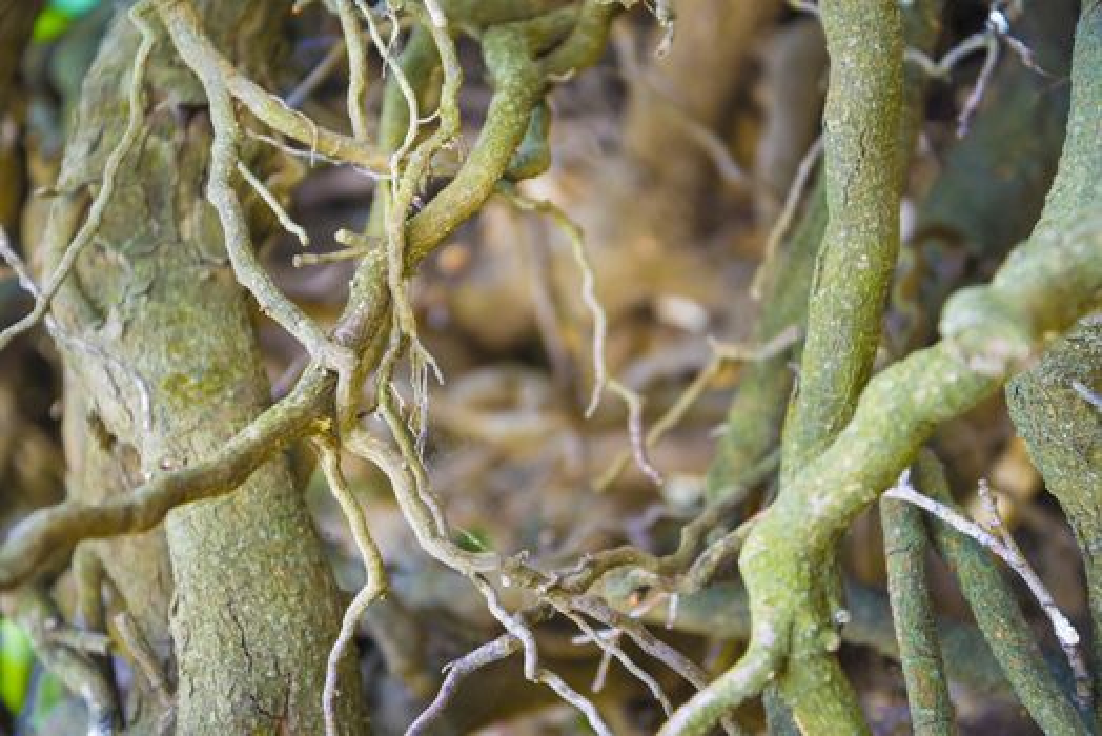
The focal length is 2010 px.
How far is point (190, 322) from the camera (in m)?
1.655
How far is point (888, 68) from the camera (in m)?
1.475
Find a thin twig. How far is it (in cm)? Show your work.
Position in the image: (274, 205)
Edge pixels: (238, 162), (308, 244)
Size in pixels = √((308 − 238)² + (244 − 162)²) = 108 px
True size ≈ 8.0 cm
Depth = focal length × true size / size in pixels = 2010 × 8.0 / 108 = 148.9 cm
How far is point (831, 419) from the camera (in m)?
1.501
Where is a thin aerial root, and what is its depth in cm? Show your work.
Position in the image: (1014, 562)
Edge pixels: (909, 472), (1090, 701)
Size in pixels = √((1090 − 909)² + (701 − 472)²) = 292 px
True size ≈ 20.6 cm
Depth = focal length × true size / size in pixels = 2010 × 20.6 / 292 = 141.8 cm
